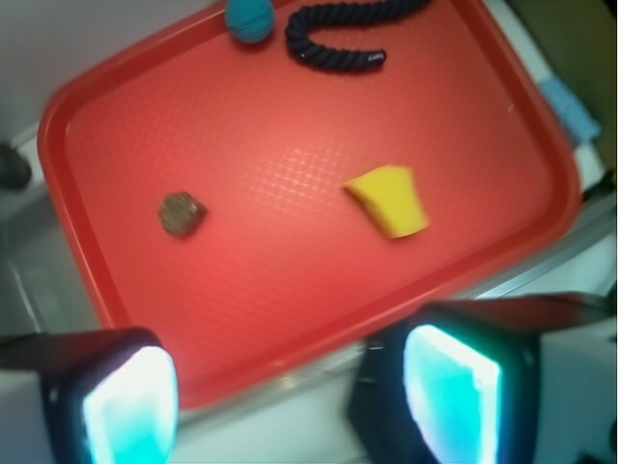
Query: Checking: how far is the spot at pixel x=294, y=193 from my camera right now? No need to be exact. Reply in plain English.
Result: The spot at pixel x=294, y=193 sits about 26cm away.
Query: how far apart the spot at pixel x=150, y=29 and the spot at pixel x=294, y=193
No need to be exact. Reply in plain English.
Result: ~19cm
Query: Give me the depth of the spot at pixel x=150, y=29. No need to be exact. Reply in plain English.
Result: It's about 26cm away.
